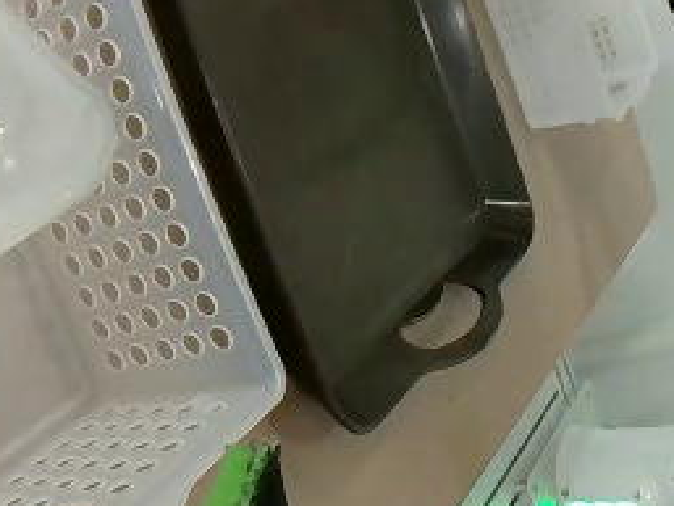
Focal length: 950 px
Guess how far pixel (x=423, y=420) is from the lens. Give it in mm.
510 mm

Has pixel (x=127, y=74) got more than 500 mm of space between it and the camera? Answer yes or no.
no

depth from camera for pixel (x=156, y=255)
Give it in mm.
306 mm

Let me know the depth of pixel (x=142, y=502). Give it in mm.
254 mm

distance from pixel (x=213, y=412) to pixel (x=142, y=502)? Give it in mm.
51 mm

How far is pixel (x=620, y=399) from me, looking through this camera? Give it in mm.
1965 mm

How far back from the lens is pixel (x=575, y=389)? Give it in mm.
1149 mm

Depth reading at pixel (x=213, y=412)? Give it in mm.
300 mm

